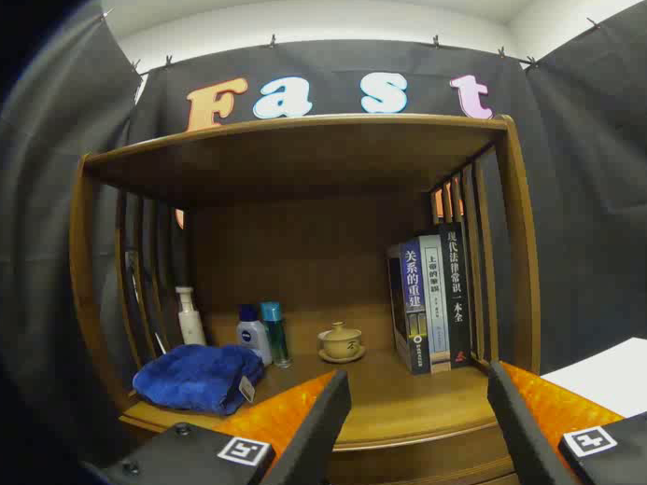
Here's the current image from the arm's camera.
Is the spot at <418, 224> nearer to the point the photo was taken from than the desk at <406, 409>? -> no
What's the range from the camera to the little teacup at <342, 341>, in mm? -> about 541 millimetres
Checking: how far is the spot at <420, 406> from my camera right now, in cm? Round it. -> about 33 centimetres
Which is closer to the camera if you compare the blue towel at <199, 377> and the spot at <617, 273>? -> the blue towel at <199, 377>
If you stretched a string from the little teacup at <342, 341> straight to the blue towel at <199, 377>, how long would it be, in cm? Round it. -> about 28 centimetres
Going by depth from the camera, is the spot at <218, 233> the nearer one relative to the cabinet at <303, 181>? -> no
